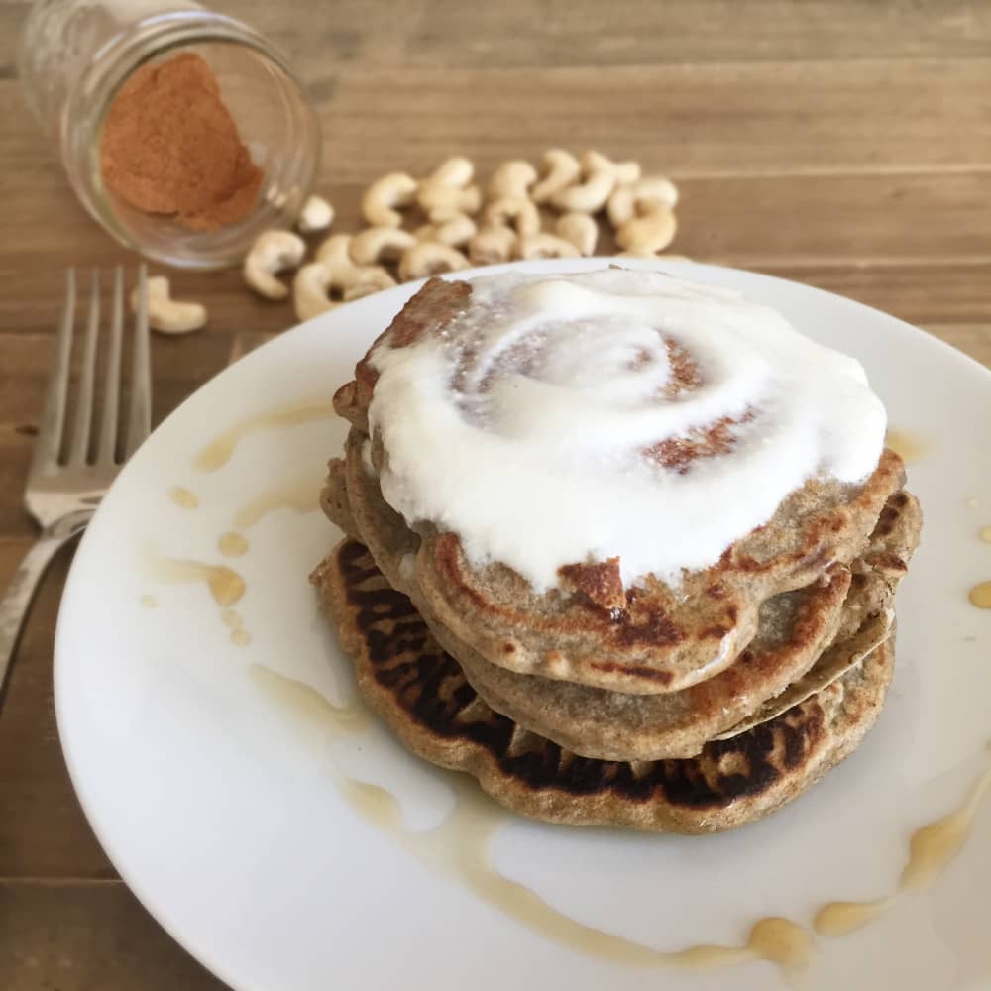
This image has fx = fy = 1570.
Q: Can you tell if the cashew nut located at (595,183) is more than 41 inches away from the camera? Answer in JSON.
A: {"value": false}
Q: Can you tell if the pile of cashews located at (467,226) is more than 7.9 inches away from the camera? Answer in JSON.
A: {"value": true}
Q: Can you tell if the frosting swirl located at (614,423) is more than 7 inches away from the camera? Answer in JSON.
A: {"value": true}
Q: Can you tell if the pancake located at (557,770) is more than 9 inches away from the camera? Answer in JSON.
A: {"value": true}
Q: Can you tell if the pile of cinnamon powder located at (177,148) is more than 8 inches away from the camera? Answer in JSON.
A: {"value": true}
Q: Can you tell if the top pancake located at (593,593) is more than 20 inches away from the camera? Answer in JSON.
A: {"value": false}
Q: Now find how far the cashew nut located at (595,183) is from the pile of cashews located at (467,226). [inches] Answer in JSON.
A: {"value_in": 1.7}
